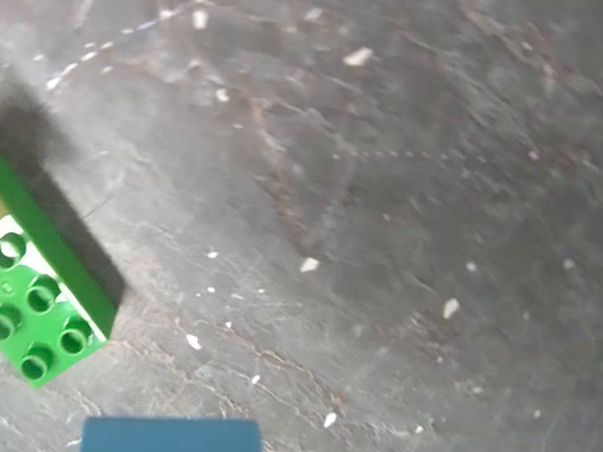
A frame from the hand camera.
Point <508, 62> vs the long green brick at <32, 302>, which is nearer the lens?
the long green brick at <32, 302>
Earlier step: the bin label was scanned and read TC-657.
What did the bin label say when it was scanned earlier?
TC-657
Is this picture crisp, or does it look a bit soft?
A bit soft and blurry
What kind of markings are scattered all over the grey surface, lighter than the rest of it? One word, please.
Specks
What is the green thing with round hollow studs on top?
A toy building brick
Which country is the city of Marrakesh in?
Morocco
